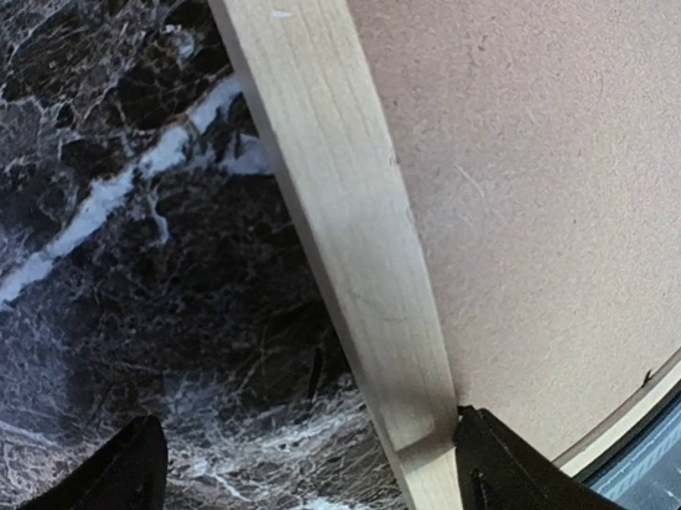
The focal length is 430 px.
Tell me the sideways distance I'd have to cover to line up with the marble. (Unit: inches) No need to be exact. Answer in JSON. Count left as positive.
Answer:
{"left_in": 2}
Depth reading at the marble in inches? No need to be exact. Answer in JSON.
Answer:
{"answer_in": 3}
